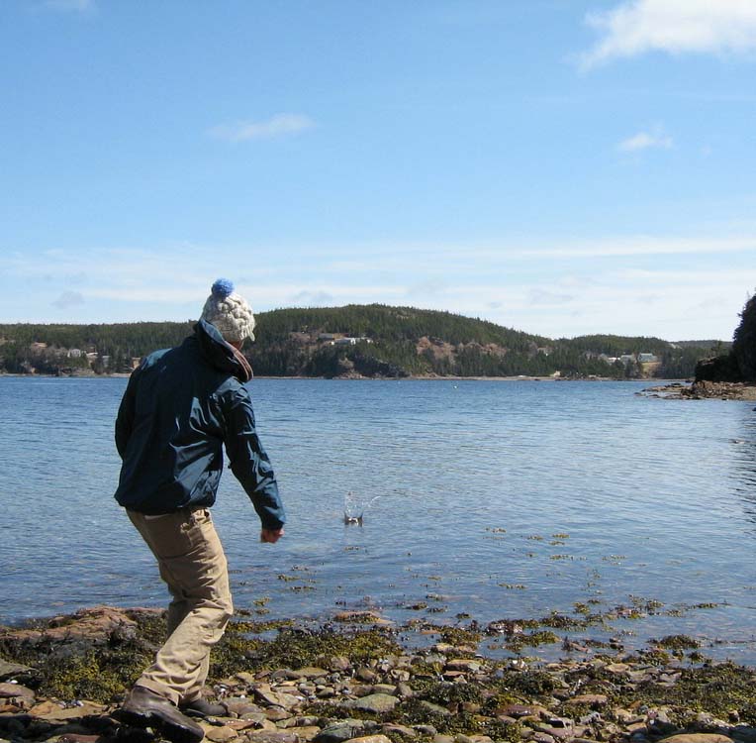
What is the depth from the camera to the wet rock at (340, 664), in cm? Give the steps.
Opposite edges: (329, 663), (350, 663)
Physical size across the view ≈ 22.5 cm
Size in pixels = 350 - 329 = 21 px
Focal length ≈ 830 px
Distance = focal length · physical size / size in pixels = 830 · 22.5 / 21 = 889.3 cm
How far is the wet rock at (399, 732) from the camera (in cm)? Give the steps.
Opposite edges: (381, 726), (416, 734)
Physical size across the view ≈ 27.1 cm
Size in pixels = √((416 - 381)² + (734 - 726)²) = 36 px
Distance = focal length · physical size / size in pixels = 830 · 27.1 / 36 = 624.8 cm
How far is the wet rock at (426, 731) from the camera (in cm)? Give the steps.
Opposite edges: (414, 729), (437, 732)
Physical size across the view ≈ 17.9 cm
Size in pixels = √((437 - 414)² + (732 - 729)²) = 23 px
Distance = focal length · physical size / size in pixels = 830 · 17.9 / 23 = 646.0 cm
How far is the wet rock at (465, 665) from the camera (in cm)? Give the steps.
Opposite edges: (445, 664), (481, 666)
Physical size across the view ≈ 37.3 cm
Size in pixels = √((481 - 445)² + (666 - 664)²) = 36 px
Distance = focal length · physical size / size in pixels = 830 · 37.3 / 36 = 860.0 cm
